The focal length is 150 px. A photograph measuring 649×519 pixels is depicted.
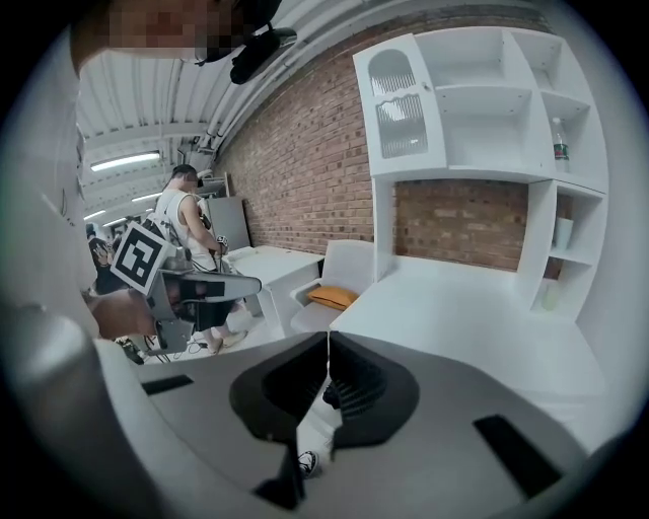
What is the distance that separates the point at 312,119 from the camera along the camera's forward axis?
38.66 inches

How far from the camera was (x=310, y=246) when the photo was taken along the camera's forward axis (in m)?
1.429

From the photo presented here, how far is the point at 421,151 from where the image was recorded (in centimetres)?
43.8

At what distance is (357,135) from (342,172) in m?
0.273

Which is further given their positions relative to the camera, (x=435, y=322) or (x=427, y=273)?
(x=427, y=273)

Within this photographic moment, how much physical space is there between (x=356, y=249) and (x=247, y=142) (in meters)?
2.036

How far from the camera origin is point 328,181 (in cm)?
109.9

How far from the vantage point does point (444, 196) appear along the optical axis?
66.1cm

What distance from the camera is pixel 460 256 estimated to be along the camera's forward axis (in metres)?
0.689

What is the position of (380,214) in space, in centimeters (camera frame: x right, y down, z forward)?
(24.4, -19.9, 67.7)

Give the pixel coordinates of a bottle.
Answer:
[560, 138]

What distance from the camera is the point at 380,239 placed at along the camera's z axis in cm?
71.0

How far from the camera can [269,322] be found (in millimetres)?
1287

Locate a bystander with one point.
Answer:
(188,219)

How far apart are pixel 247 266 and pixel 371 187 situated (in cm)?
118.1

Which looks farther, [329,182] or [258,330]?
[258,330]

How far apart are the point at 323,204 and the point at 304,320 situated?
883mm

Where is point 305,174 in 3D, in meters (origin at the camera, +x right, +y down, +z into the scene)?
(-0.189, -0.701, 1.208)

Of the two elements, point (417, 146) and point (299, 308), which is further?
point (299, 308)
